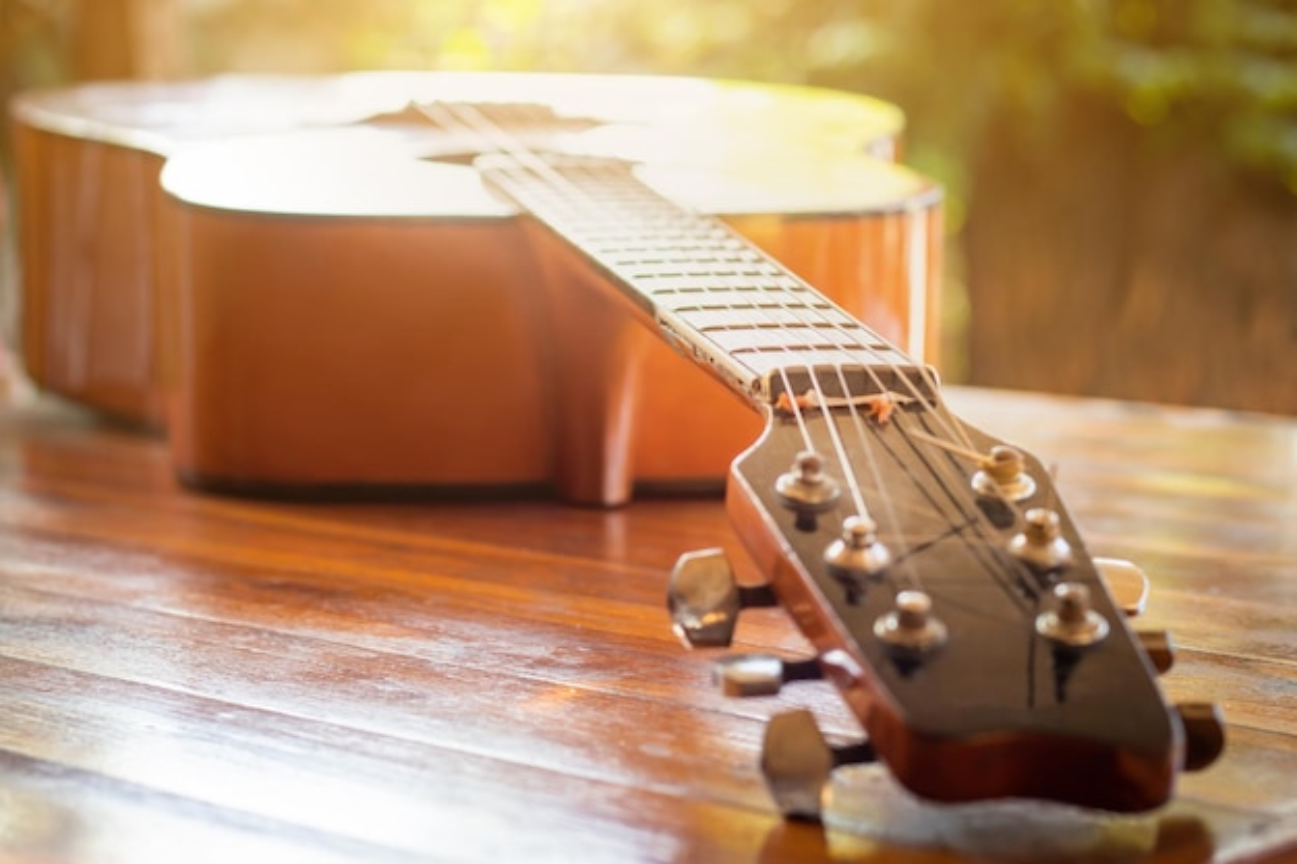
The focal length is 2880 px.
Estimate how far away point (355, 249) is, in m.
1.083
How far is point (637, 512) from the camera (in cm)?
109.4
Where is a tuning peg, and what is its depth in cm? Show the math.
Location: (802, 763)
Edge pixels: (798, 711), (809, 819)
Apparent size = √((809 - 798)² + (819 - 711)²) = 109 px
Physical size ≈ 2.7 cm
Depth = focal length × physical size / apparent size = 2880 × 2.7 / 109 = 71.3 cm
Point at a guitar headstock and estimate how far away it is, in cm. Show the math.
Location: (949, 612)
Edge pixels: (759, 442), (1165, 798)
Apparent size = √((1165 - 759)² + (798 - 442)²) = 540 px
Physical size ≈ 13.1 cm
Depth = focal length × physical size / apparent size = 2880 × 13.1 / 540 = 69.9 cm
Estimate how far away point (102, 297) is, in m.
1.294
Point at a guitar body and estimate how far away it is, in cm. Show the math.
Location: (427, 278)
Edge pixels: (30, 291), (937, 260)
Apparent size = √((937 - 30)² + (291 - 260)²) = 908 px
Physical size ≈ 34.9 cm
Depth = focal length × physical size / apparent size = 2880 × 34.9 / 908 = 110.7 cm
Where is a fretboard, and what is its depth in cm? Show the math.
Location: (703, 284)
Edge pixels: (492, 156), (927, 388)
Apparent size = √((927 - 492)² + (388 - 156)²) = 493 px
Physical size ≈ 15.6 cm
Depth = focal length × physical size / apparent size = 2880 × 15.6 / 493 = 91.1 cm
